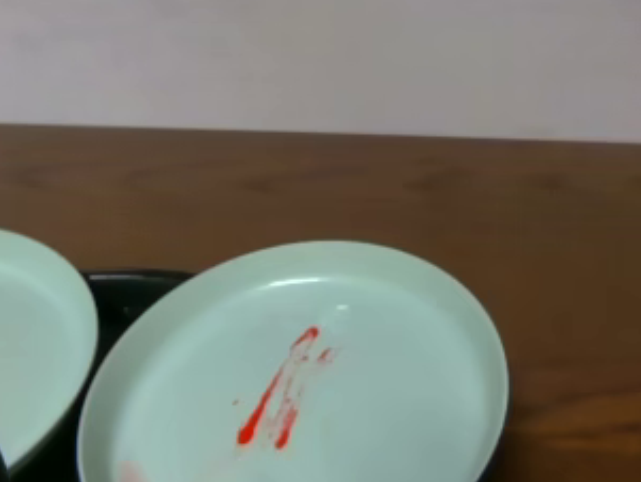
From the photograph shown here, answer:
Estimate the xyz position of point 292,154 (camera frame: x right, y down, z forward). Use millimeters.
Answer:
(-23, -74, 590)

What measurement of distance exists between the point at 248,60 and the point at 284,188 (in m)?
0.129

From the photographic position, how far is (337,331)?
0.340 metres

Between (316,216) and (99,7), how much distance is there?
0.876 feet

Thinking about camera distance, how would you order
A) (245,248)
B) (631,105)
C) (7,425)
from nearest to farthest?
(7,425)
(245,248)
(631,105)

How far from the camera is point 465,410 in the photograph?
28.8 centimetres

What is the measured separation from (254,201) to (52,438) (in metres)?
0.255

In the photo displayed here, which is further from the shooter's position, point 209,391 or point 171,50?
point 171,50

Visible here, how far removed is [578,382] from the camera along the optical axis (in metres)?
0.351

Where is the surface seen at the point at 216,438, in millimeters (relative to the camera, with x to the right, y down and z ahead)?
(-45, 86, 303)

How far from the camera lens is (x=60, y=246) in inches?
18.39

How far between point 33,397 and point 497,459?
215mm

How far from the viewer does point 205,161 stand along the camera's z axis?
579 millimetres

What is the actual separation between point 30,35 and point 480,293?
442 mm

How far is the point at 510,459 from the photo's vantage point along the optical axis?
0.308 m

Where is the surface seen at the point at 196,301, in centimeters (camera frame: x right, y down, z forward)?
(-6.4, 3.1, 35.9)

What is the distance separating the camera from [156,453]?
30.1 cm

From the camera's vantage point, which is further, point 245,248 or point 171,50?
point 171,50

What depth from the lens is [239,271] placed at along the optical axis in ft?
1.222

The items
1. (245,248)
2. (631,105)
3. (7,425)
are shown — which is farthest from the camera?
(631,105)

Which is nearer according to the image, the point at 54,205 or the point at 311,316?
the point at 311,316

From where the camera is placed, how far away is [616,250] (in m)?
0.456

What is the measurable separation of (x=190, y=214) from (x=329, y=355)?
212 millimetres
